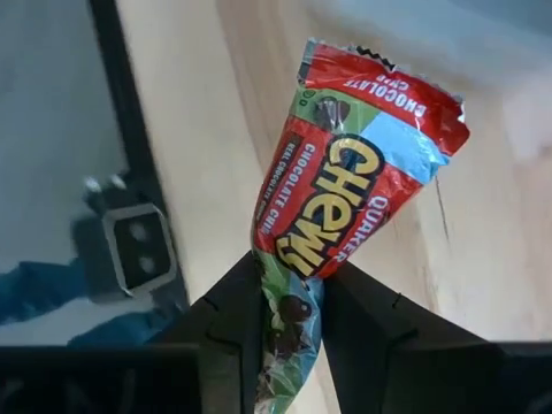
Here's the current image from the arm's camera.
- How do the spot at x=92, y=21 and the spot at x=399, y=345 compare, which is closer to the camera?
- the spot at x=399, y=345
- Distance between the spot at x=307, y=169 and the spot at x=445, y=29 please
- 14.3 cm
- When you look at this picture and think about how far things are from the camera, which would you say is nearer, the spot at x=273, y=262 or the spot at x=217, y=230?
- the spot at x=273, y=262
